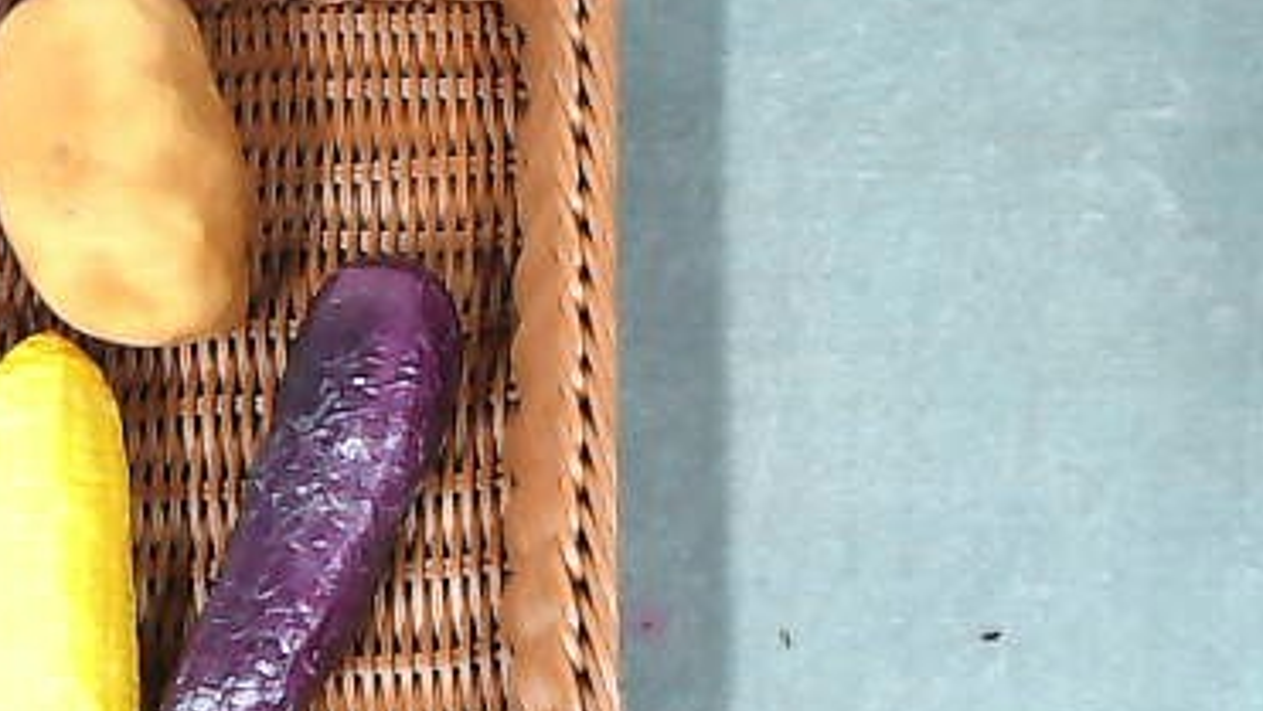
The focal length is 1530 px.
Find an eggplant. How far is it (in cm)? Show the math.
Position in the image: (376, 355)
Opposite edges: (219, 574), (359, 627)
Apparent span = √((359 − 219)² + (627 − 574)²) = 150 px
Real span ≈ 3.5 cm
Distance = focal length × real span / apparent span = 1530 × 3.5 / 150 = 35.7 cm
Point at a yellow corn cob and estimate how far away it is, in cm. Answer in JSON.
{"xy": [42, 620], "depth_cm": 36.0}
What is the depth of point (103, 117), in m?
0.354
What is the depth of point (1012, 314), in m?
0.406
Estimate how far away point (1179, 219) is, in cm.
40.6
